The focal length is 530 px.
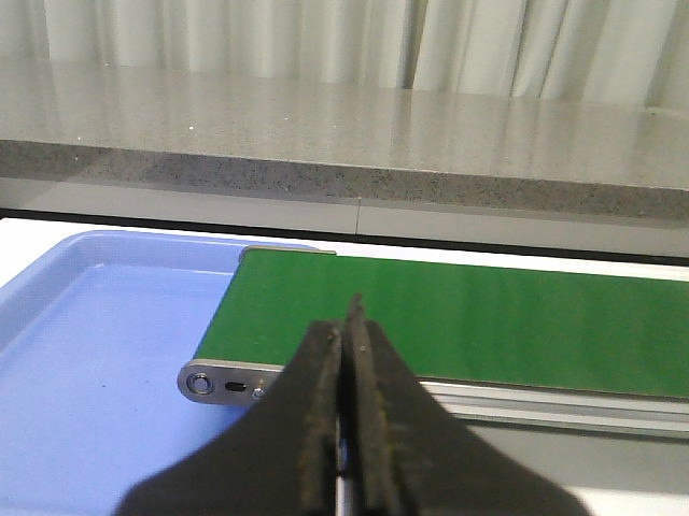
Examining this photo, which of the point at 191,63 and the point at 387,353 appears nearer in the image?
the point at 387,353

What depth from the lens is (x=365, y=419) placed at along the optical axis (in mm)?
81

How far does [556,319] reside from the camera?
1.210 ft

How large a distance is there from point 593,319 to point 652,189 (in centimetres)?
29.8

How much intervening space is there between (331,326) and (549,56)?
1.18 m

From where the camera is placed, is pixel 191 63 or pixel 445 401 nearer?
pixel 445 401

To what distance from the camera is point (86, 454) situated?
0.32m

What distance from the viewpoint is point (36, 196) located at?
61.2cm

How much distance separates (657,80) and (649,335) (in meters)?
1.01

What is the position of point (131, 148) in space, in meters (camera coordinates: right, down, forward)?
(-0.233, -0.093, 0.579)

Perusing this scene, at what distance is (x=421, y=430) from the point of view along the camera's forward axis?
73 mm

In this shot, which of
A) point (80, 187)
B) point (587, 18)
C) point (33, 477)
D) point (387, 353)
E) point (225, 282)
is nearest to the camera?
point (387, 353)

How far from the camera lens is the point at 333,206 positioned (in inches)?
24.16

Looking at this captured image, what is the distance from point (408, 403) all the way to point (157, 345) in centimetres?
37.1

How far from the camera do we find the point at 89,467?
307mm

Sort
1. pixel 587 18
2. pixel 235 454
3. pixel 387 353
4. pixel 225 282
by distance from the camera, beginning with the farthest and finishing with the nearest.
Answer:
1. pixel 587 18
2. pixel 225 282
3. pixel 387 353
4. pixel 235 454

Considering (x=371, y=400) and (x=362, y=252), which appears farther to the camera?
(x=362, y=252)

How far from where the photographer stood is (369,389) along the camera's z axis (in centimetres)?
8.6

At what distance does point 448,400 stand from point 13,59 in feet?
3.85

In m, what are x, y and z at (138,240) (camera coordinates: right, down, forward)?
(-0.203, 0.006, 0.519)

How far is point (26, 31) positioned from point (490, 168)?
3.373 feet

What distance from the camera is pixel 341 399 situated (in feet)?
0.35

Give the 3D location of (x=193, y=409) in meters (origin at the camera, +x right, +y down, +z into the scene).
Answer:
(-0.101, 0.117, 0.354)
